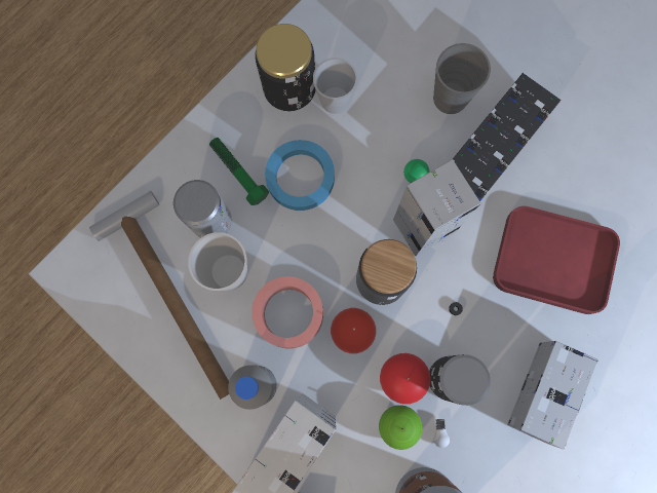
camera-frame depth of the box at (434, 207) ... 84 centimeters
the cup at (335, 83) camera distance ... 107 centimeters
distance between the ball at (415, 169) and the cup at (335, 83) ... 20 centimeters
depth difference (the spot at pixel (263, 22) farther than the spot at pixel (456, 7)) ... 82 centimeters
